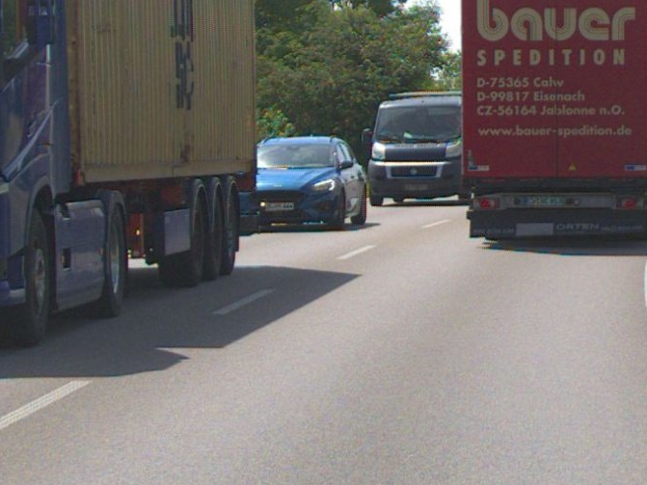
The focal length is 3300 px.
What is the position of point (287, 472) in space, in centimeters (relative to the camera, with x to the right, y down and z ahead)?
(-16, 104, 1503)

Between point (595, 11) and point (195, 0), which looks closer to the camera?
point (195, 0)

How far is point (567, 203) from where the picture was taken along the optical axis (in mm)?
43059

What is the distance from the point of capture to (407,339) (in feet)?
80.7

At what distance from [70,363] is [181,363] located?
29.1 inches

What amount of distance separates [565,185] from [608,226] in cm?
369

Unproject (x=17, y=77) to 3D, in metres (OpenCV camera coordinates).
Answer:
(-2.20, -1.18, 23.91)

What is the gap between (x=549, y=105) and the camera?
43056 mm

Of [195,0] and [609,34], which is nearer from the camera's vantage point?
[195,0]

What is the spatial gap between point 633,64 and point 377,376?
22.5 meters

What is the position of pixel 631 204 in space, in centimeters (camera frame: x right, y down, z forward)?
(402, -49, 4310)

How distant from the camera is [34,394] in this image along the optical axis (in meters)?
19.4

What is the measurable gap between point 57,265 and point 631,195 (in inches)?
769

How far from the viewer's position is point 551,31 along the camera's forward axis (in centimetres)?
4300

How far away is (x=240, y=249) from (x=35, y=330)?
30.4ft

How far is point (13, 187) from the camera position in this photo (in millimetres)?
23905

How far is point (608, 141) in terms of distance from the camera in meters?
43.0

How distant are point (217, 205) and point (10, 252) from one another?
9273 mm

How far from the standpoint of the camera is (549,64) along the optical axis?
43.0 meters

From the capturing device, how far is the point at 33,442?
653 inches
